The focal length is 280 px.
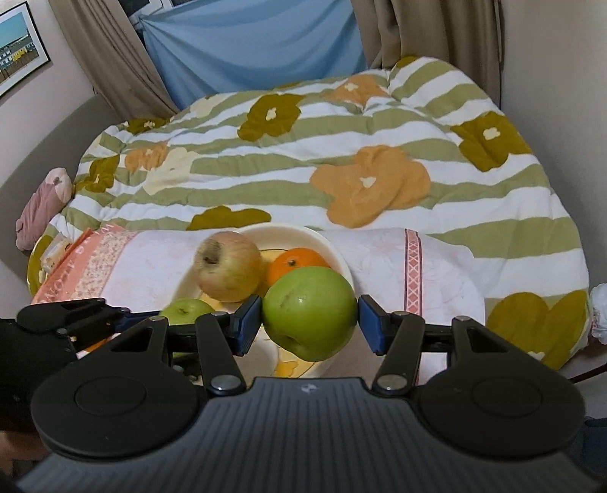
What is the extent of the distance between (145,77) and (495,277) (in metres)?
1.75

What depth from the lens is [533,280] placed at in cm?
36.3

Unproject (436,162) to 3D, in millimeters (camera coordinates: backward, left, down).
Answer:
(-590, -297, -161)

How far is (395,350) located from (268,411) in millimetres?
41

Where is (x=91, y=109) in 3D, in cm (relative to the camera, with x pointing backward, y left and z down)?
(-117.8, 126.5, -72.4)

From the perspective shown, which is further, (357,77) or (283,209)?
(357,77)

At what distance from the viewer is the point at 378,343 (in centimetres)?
10.0

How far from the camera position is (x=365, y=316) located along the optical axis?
118 millimetres

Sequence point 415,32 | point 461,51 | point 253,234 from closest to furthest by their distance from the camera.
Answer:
point 253,234 → point 415,32 → point 461,51

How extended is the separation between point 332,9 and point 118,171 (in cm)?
121.5

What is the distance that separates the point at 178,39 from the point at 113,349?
169.9 cm

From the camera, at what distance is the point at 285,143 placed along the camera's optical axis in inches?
31.46

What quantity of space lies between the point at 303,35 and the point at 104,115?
4.085 feet

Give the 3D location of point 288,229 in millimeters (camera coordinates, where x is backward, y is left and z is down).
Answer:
(-307, 20, -3)

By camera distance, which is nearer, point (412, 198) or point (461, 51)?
point (412, 198)

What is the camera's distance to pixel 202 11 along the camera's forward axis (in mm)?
1054

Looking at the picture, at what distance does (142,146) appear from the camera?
1.09 metres

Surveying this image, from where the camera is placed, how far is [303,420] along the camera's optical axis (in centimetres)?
4.6

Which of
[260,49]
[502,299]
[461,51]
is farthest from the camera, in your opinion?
[260,49]

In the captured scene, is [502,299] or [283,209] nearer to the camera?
[502,299]

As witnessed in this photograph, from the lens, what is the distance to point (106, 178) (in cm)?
97.5

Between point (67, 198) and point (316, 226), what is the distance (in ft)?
3.65

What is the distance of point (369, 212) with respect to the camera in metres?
0.58
